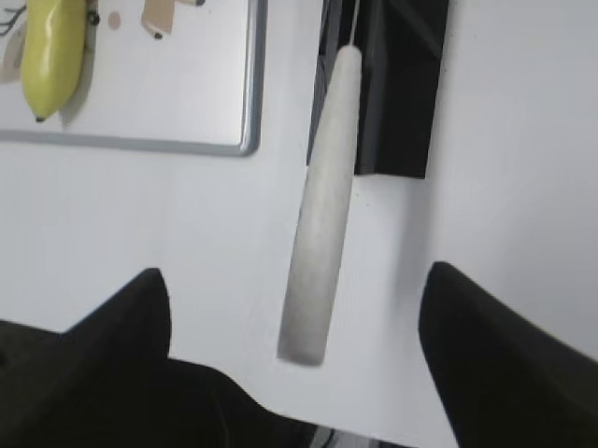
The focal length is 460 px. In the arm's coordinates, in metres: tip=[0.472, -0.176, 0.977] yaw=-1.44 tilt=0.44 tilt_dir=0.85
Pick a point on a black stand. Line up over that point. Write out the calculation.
Black stand: pixel (398, 85)
Where the gripper would land: (333, 263)
Gap right in the image ~ 0.013 m
Gap up in the image ~ 0.084 m
Image right, in the arm's axes = (cos(yaw), sin(yaw)) = (cos(-1.44), sin(-1.44)) = (0.130, -0.991)
Image up, in the arm's axes = (-sin(yaw), cos(yaw)) = (0.991, 0.130)
Move = gap right * image right + gap up * image up = 0.013 * (0.130, -0.991) + 0.084 * (0.991, 0.130) = (0.085, -0.002) m
Goal = tip + move = (0.472, -0.176) + (0.085, -0.002) = (0.557, -0.178) m
Distance to move = sqrt(0.085**2 + (-0.002)**2) = 0.085 m
Lined up before moving (within 0.02 m)? 0.085 >= 0.02, so no
